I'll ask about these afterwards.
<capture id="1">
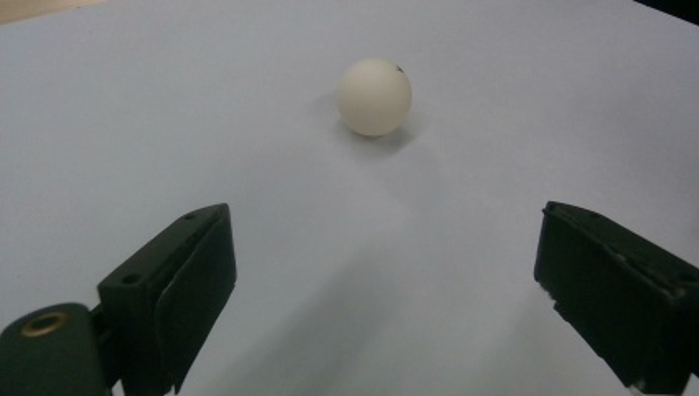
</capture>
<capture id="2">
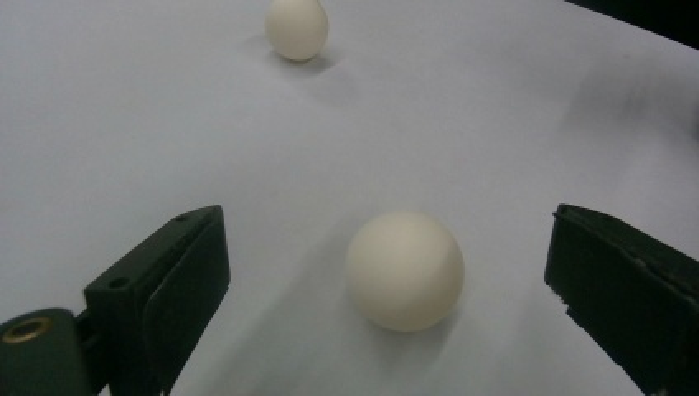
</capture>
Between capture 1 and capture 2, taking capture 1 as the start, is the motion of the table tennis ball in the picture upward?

no

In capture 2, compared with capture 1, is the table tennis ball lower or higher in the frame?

lower

